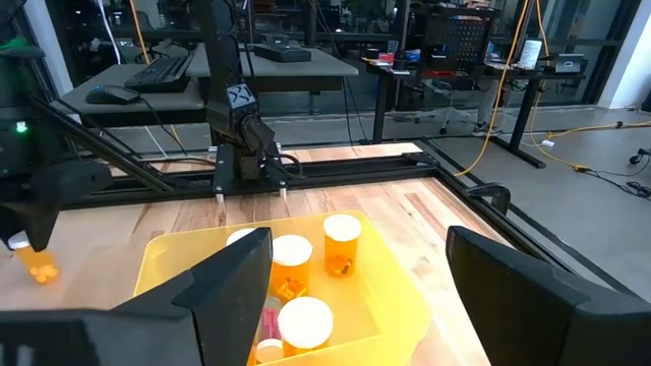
The yellow bin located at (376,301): how far in front of the fingers, along the direction the hand points? Round it. Don't use digits.
Twenty centimetres
From the tips of the fingers, how far forward along the approach axis is the white cap located at (306,319)? Round it. Don't use digits.
Eleven centimetres
Quick one: lateral offset from the jaws to the white cap located at (306,319)? Round it. Don't use digits.
Three centimetres to the left
How far do I shift left or right to line up with the yellow bin? Round it. Don't use digits.
Four centimetres to the right
To aim at the yellow bin, must I shift up or down in what my camera sees?
Down
